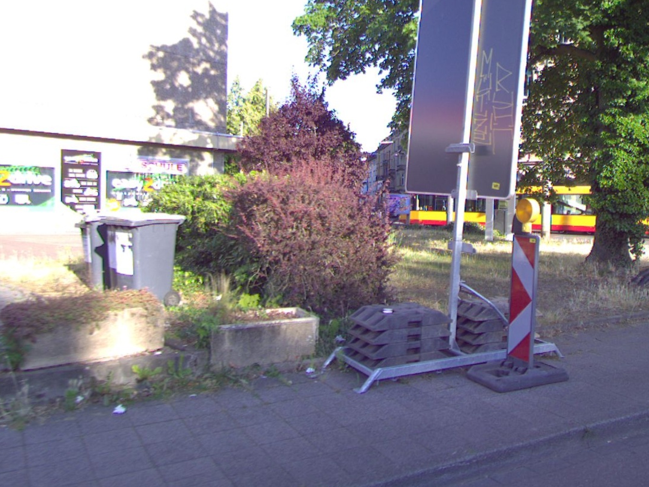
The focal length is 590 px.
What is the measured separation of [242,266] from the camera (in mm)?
7158

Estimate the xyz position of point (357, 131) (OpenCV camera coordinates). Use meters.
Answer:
(0.79, -2.53, 13.81)

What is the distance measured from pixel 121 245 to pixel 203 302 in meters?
1.12

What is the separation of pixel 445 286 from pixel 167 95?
20.0 meters

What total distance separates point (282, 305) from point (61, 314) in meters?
2.41

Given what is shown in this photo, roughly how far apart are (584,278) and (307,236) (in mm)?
5447

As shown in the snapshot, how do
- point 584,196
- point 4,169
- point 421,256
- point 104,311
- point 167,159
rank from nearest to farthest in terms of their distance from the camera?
1. point 104,311
2. point 584,196
3. point 421,256
4. point 4,169
5. point 167,159

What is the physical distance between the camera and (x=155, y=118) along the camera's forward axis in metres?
25.1

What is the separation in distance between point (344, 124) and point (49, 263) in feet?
21.8

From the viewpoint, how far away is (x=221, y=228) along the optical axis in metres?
7.98

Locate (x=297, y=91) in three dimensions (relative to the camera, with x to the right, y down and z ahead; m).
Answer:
(-0.58, -3.19, 12.93)

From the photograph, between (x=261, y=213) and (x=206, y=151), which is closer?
(x=261, y=213)

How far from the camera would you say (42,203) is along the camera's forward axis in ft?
74.0

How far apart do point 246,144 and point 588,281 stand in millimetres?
7244

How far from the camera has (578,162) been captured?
16361mm

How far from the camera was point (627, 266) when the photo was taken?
988cm

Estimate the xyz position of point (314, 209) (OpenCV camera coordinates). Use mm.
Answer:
(-96, -338, 6085)

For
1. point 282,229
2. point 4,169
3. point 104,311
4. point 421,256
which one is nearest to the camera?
point 104,311

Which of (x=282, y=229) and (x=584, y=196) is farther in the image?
(x=584, y=196)

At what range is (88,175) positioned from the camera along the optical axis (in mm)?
23445

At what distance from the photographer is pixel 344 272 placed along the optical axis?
6.61 meters

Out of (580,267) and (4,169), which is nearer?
(580,267)

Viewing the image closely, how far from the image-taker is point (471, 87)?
5.21 metres
